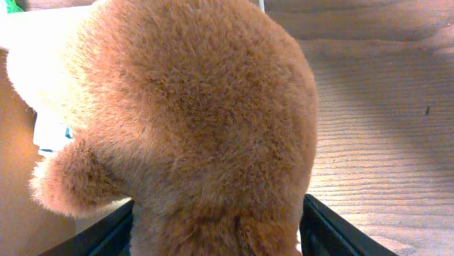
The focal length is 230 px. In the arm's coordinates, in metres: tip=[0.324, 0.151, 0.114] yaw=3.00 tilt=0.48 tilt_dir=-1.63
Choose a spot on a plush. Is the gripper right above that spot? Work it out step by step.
Plush: pixel (174, 78)
Where the gripper would land: (224, 211)
Gap right in the image: about -0.013 m
Gap up in the image: about 0.048 m
Image right, in the arm's axes = (cos(yaw), sin(yaw)) = (cos(3.00), sin(3.00)) = (-0.990, 0.141)
Image up, in the arm's axes = (-sin(yaw), cos(yaw)) = (-0.141, -0.990)
Move = gap right * image right + gap up * image up = -0.013 * (-0.990, 0.141) + 0.048 * (-0.141, -0.990) = (0.006, -0.049) m
Goal = tip + move = (0.324, 0.151) + (0.006, -0.049) = (0.330, 0.102) m
Length of the move = sqrt(0.006^2 + (-0.049)^2) = 0.049 m
Lined up (within 0.02 m)? 0.049 >= 0.02, so no
